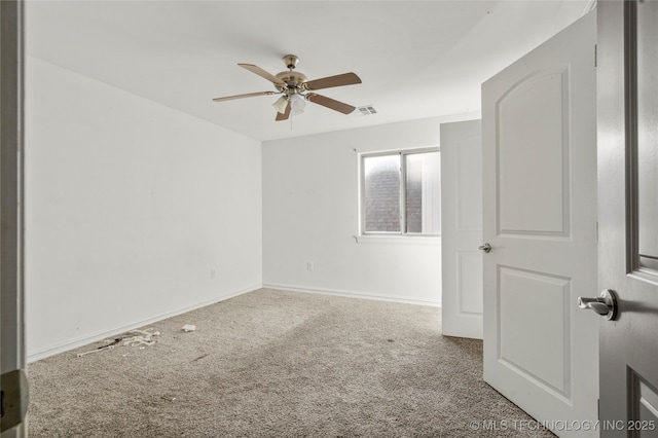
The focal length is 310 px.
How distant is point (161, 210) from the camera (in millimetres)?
3525

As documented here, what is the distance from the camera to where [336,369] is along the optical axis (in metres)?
2.30

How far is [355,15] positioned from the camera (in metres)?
2.03

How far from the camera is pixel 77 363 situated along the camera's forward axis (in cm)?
243

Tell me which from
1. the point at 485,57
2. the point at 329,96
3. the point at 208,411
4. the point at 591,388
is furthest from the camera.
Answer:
the point at 329,96

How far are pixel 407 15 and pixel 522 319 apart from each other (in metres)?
1.98

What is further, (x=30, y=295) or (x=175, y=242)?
(x=175, y=242)

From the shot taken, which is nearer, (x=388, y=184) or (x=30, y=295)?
(x=30, y=295)

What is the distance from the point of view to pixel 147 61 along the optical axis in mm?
2562

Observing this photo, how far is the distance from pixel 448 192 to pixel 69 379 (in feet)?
10.8

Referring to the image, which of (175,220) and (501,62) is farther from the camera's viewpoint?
(175,220)

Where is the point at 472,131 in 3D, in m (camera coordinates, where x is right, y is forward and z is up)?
(1.28, 2.80, 0.78)

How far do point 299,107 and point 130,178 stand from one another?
1.96m

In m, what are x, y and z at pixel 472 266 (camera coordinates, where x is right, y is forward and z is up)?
(1.28, 2.79, -0.43)

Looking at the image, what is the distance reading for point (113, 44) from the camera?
231cm

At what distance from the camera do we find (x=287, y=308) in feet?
12.7

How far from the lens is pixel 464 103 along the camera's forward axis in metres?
3.58

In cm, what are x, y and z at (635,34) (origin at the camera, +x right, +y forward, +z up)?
(64, 66, 39)

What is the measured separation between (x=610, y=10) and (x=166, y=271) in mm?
3928

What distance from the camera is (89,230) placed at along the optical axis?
287 centimetres

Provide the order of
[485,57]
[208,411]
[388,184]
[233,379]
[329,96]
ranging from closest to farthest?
1. [208,411]
2. [233,379]
3. [485,57]
4. [329,96]
5. [388,184]

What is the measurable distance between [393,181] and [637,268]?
382cm

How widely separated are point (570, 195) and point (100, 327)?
148 inches
